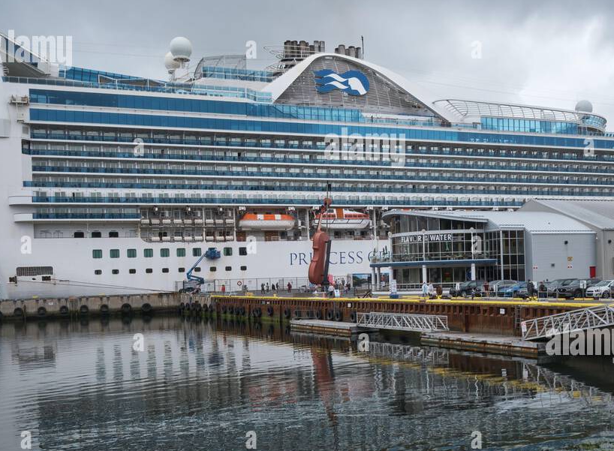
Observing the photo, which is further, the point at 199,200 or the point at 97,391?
the point at 199,200

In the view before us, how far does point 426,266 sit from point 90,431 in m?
40.9

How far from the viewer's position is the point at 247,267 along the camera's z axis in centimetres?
7665

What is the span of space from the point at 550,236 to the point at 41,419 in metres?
43.1

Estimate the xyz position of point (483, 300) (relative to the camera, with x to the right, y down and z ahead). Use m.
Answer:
(10.66, 4.53, 43.94)

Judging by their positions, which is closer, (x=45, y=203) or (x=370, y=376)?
(x=370, y=376)

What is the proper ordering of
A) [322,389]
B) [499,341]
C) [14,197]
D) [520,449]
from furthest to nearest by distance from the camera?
[14,197], [499,341], [322,389], [520,449]

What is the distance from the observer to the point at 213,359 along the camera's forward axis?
41778mm

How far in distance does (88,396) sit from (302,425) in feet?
36.6

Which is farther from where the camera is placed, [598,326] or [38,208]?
[38,208]

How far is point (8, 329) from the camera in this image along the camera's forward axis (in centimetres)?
6361

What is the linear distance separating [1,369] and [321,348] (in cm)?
1722

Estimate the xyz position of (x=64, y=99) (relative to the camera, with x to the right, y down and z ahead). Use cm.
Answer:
(-2308, -1208, 7159)

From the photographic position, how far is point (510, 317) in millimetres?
39853

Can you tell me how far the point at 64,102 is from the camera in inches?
2817

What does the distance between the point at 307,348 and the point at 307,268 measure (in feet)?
109

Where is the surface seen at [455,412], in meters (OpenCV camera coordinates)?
(4.88, 6.14, 24.24)

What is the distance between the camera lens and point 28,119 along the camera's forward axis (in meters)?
69.7

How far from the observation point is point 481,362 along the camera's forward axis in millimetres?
34450

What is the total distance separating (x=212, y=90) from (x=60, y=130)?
53.4 ft

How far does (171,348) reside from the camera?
155ft

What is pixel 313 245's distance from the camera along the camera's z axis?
216 ft

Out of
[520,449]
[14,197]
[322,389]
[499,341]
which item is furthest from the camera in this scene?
[14,197]
